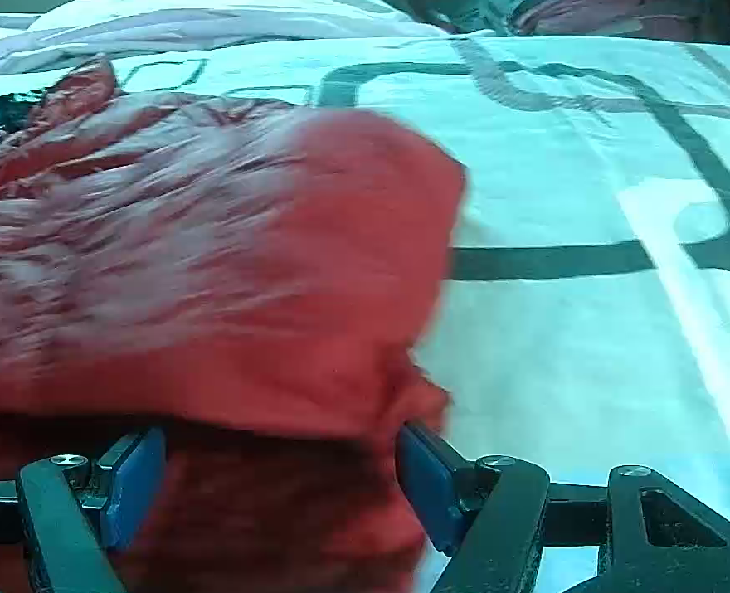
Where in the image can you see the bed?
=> (654, 175)
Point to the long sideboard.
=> I can't see the long sideboard here.
